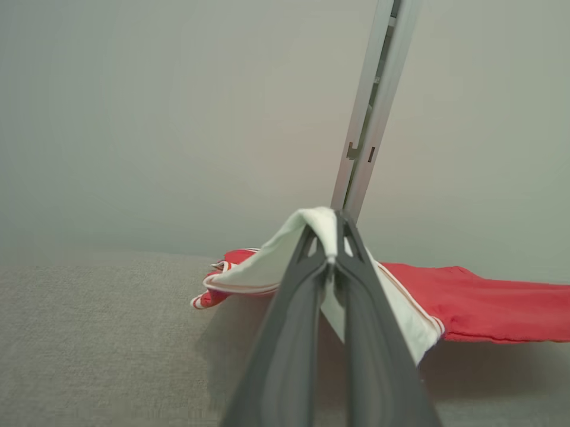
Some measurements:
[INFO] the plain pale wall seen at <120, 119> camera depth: 0.55 meters
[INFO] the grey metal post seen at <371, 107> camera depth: 0.59 meters
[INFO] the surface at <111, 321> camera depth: 0.27 meters
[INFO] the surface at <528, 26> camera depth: 0.53 meters
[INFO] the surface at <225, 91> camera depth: 0.55 meters
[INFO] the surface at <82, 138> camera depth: 0.56 meters
